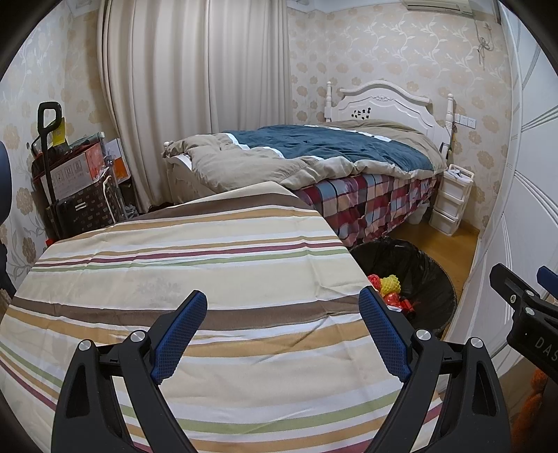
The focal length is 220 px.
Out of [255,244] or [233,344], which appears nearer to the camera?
[233,344]

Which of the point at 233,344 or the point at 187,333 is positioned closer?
the point at 187,333

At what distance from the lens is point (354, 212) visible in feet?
2.56

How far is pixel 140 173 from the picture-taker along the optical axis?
1.59m

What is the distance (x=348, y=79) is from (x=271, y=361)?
9.231 feet

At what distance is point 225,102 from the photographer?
180.0 cm

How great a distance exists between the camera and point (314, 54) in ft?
6.62

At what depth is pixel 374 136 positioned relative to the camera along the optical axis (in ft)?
5.22

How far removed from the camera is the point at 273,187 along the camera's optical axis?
18.29 inches

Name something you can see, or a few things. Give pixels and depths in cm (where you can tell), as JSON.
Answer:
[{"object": "cart", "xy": [70, 181]}, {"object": "striped cloth", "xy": [192, 279], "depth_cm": 28.9}]

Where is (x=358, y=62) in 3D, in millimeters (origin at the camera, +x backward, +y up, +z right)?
(-1766, 2010, 913)

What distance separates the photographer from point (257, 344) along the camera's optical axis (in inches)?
8.13

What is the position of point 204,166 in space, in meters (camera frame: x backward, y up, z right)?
(-0.703, 0.241, -0.269)

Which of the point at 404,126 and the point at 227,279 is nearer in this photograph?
the point at 227,279

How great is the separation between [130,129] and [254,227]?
1.81 metres

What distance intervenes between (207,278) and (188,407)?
18.4cm

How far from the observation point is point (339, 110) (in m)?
2.25

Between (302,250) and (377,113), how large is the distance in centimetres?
226.7
